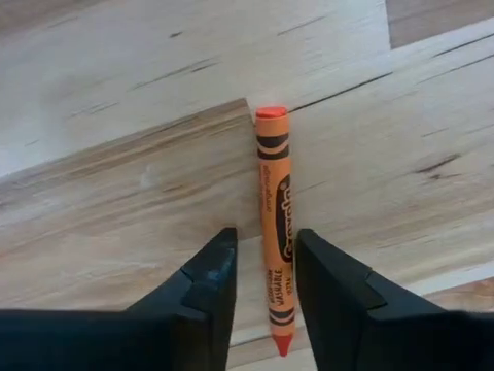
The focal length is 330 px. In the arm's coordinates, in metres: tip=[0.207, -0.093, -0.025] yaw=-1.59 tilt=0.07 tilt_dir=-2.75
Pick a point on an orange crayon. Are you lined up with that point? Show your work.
Orange crayon: at (274, 232)
Going straight down, the gripper lands at: (268, 246)
Offset right in the image ≈ 0.000 m
Offset up in the image ≈ 0.014 m
Image right, in the arm's axes = (cos(yaw), sin(yaw)) = (cos(-1.59), sin(-1.59)) = (-0.019, -1.000)
Image up, in the arm's axes = (-sin(yaw), cos(yaw)) = (1.000, -0.019)
Move = offset right × image right + offset up × image up = 0.000 × (-0.019, -1.000) + 0.014 × (1.000, -0.019) = (0.014, 0.000) m
Goal = tip + move = (0.207, -0.093) + (0.014, 0.000) = (0.221, -0.093) m
Distance to move = √(0.014² + 0.000²) = 0.014 m
Lined up (within 0.02 m)? 0.014 < 0.02, so yes
